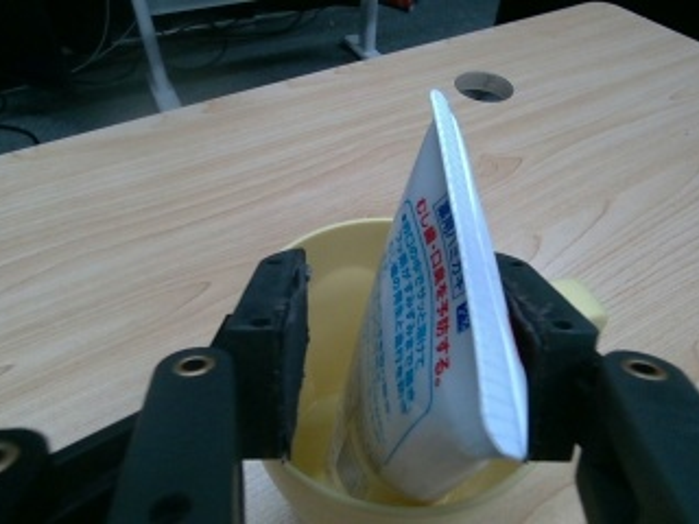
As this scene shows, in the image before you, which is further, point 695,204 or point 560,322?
point 695,204

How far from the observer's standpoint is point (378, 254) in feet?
0.522

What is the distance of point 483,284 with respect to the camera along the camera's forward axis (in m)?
0.052

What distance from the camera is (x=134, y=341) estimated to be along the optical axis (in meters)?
0.231

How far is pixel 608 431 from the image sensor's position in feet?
0.217

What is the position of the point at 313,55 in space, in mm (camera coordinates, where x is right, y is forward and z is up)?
(-133, 1735, 757)

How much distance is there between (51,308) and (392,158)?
22.6cm

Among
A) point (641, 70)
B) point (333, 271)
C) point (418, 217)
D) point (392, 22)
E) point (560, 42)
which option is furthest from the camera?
point (392, 22)

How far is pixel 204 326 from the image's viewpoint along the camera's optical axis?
0.238 meters

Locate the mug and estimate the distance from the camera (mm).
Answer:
(339, 256), 155 mm

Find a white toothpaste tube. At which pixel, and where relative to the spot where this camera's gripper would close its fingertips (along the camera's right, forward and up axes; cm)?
(437, 328), offset (0.3, -5.6, 0.0)

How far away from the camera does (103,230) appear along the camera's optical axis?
277 millimetres

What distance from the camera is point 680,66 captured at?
0.436 m

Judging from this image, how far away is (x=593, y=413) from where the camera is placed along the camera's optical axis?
0.236 ft

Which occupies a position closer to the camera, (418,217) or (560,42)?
(418,217)

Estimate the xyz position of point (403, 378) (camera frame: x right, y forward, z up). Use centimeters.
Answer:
(0.7, 6.3, -1.6)

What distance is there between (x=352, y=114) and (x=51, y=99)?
60.25 inches

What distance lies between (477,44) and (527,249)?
0.853ft

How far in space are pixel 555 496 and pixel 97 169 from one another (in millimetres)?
320
